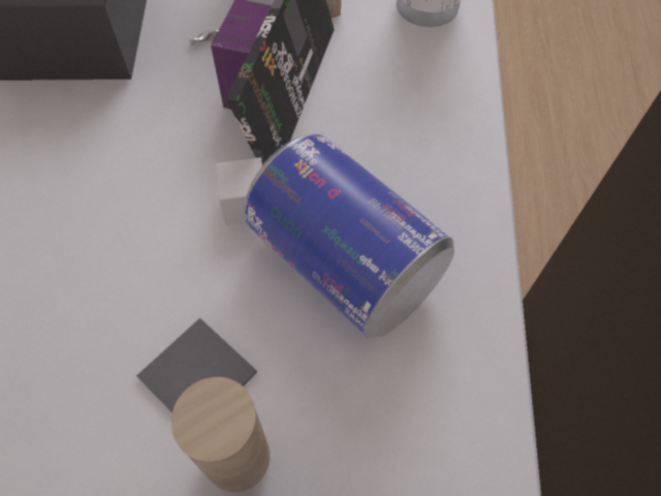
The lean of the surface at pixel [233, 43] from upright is 89 deg.
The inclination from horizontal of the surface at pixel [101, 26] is 90 deg.
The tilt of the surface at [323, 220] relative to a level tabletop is 29 deg.
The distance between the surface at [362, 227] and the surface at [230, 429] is 12.4 cm.
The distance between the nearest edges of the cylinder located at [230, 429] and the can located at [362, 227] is 7.4 cm.
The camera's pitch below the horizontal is 60 deg.
